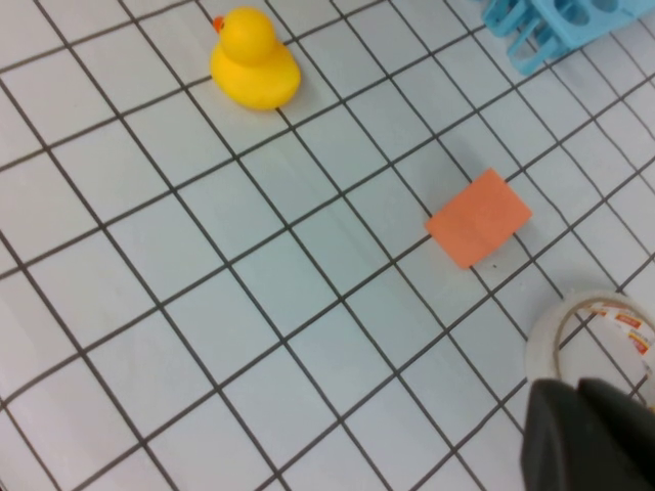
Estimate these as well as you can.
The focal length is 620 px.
**Question:** From this vantage point, how far off is the surface at column 407, row 148?
**Answer:** about 37.6 centimetres

**Question:** Less than 20 centimetres from the camera: is that where the surface at column 242, row 282 is?
**Answer:** no

**Question:** the depth at the surface at column 436, row 431?
**Answer:** about 31.9 centimetres

**Question:** Between the surface at column 626, row 472 and the surface at column 405, row 309, what's closest to the camera?
**Answer:** the surface at column 626, row 472

**Question:** Distance between the surface at column 603, row 162 and the surface at column 626, row 472 please
**Answer:** about 38.5 centimetres

**Question:** Straight-line distance, the surface at column 407, row 148 to the surface at column 436, row 431?
**Answer:** about 16.5 centimetres

**Question:** Tell me by how much the surface at column 603, row 162 is farther from the camera than the surface at column 164, row 147.
**Answer:** about 9.9 centimetres

